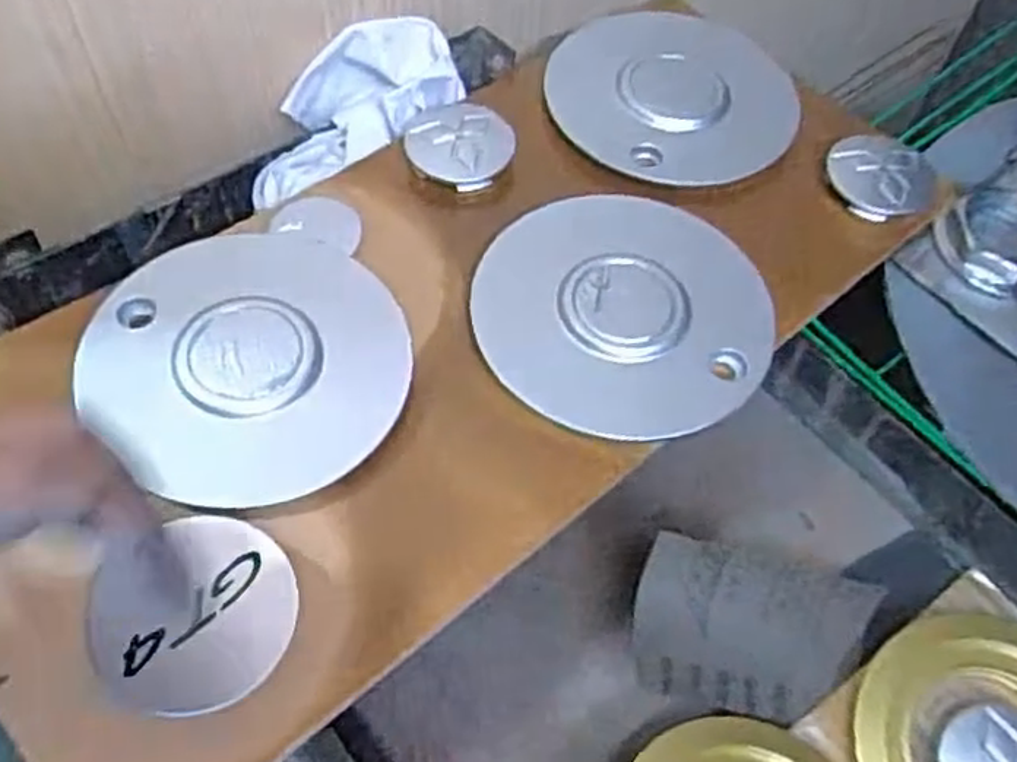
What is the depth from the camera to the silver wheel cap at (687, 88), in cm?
55.3
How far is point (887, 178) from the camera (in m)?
0.519
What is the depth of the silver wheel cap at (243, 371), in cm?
43.4
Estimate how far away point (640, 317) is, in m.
0.461
